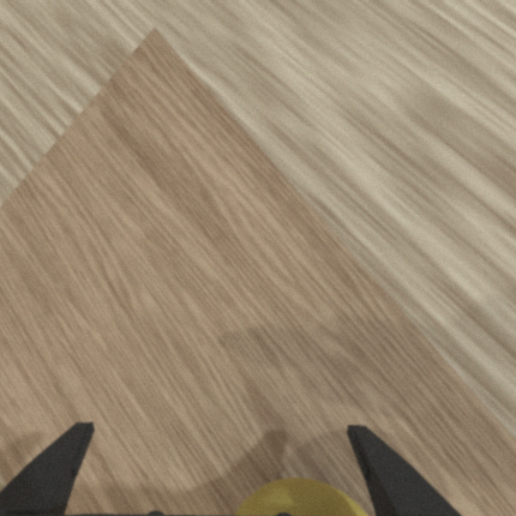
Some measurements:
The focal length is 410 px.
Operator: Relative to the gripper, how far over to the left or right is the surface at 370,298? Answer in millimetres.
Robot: Centering the tool tip on the surface at 370,298 calls for a sideways translation of 67 millimetres right.
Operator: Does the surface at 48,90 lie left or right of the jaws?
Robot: Relative to my fingers, the surface at 48,90 is on my left.
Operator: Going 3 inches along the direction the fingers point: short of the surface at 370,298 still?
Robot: no
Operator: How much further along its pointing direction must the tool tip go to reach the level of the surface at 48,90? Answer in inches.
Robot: Moving straight along its axis, the tool tip reaches the level of the surface at 48,90 after 5.9 inches.
